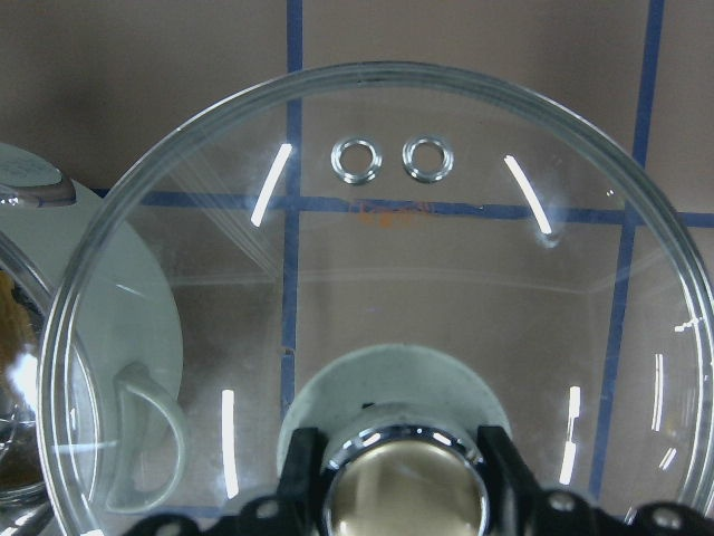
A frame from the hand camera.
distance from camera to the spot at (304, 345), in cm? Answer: 37.5 centimetres.
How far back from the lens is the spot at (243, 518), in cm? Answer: 10.8 centimetres.
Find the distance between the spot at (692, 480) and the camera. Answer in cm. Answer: 19.6 centimetres.
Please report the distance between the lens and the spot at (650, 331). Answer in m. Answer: 0.375 metres.
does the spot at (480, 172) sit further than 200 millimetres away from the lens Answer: Yes.
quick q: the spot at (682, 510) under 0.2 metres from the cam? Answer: Yes.
